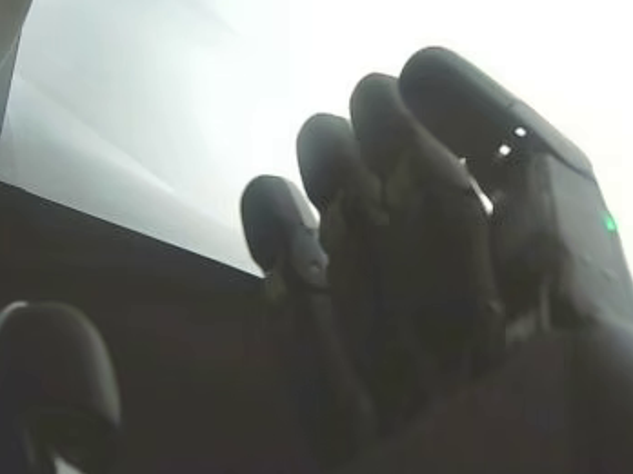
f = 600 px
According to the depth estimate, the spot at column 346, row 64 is 441 mm from the camera.
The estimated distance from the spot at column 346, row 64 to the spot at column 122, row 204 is 295 mm.
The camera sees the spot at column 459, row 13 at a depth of 392 mm.
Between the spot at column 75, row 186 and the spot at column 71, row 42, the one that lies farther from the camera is the spot at column 75, row 186.
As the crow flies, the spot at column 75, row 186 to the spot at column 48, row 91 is 114 mm.
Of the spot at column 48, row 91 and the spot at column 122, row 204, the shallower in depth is the spot at column 48, row 91.
